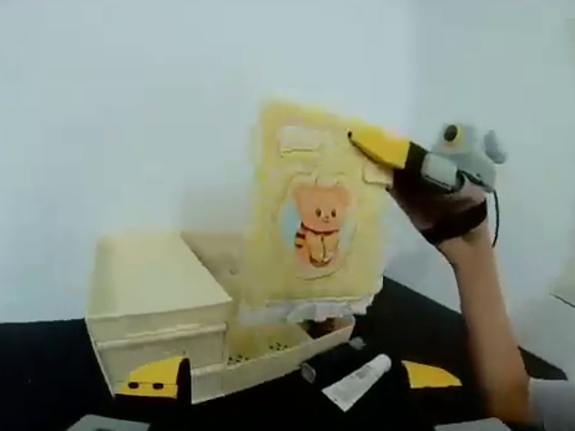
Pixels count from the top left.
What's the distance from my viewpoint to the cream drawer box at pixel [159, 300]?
20.7 cm.
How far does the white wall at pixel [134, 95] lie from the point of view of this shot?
31.3 cm.
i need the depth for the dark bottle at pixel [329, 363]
31.8 cm.
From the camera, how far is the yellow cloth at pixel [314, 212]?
20.9 cm.
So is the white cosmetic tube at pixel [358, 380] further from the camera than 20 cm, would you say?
Yes.
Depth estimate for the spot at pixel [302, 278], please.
21.7 cm.
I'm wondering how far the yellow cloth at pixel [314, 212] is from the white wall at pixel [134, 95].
32.1 cm.
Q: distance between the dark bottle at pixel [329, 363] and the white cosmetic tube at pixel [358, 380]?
4.8 cm.
